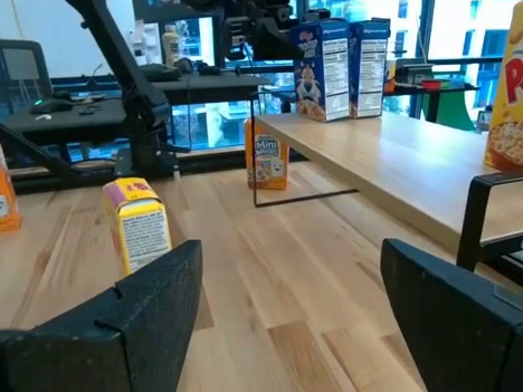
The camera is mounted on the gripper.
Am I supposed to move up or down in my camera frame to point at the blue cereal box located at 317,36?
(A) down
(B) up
B
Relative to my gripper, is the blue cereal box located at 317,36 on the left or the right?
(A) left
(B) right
B
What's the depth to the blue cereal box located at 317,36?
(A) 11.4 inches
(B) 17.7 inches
B
